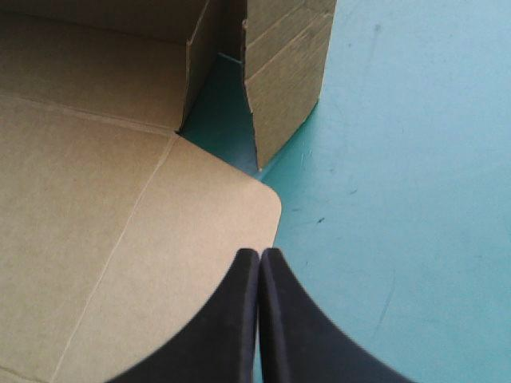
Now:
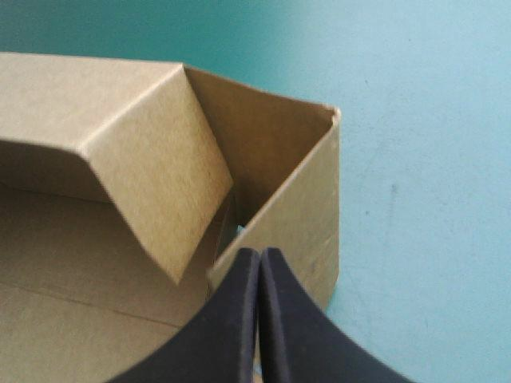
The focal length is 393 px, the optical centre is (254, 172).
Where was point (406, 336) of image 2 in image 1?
[380, 139]
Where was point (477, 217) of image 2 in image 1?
[456, 53]
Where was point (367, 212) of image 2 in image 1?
[350, 45]
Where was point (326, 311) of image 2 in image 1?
[302, 118]
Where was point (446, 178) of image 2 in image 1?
[429, 23]
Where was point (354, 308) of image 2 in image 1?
[330, 117]
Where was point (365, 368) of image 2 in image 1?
on the gripper
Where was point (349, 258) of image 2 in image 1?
[328, 79]
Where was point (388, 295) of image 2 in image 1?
[365, 108]
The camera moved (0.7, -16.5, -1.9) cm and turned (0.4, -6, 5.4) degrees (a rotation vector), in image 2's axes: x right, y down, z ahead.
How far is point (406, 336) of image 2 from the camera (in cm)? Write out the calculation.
In image 1: (380, 139)
Lens distortion: small
With the camera's turn undone = (380, 139) rotated by (-0.4, 6, -5.4) degrees = (423, 126)
Parallax in y = 126 − 336 = -210 px
Pixels from centre = 126 − 172 = -46 px
Depth = (focal length × move down − pixels from centre × move ahead) / parallax = (393 × (-16.5) − (-46) × (-1.9)) / (-210) = (-6484.5 − 87.4) / (-210) = -6571.9 / (-210) = 31.3 cm
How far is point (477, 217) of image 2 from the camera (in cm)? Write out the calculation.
In image 1: (456, 53)
Lens distortion: small
With the camera's turn undone = (456, 53) rotated by (-0.4, 6, -5.4) degrees = (497, 27)
Parallax in y = 27 − 217 = -190 px
Pixels from centre = 27 − 172 = -145 px
Depth = (focal length × move down − pixels from centre × move ahead) / parallax = (393 × (-16.5) − (-145) × (-1.9)) / (-190) = (-6484.5 − 275.5) / (-190) = -6760 / (-190) = 35.6 cm
